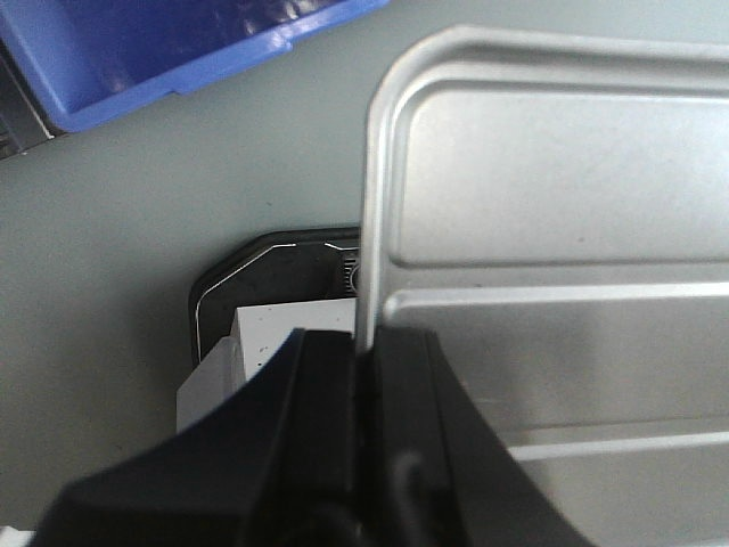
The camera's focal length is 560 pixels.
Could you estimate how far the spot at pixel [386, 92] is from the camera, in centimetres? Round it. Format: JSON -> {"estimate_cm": 12}
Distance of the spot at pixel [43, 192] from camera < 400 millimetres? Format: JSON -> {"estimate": false}
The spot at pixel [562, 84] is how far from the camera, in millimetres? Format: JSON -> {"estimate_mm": 123}
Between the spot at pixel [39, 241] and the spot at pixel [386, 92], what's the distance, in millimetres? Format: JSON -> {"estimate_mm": 949}
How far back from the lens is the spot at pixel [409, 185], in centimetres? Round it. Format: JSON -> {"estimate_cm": 12}
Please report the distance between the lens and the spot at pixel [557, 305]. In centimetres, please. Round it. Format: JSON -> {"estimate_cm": 13}
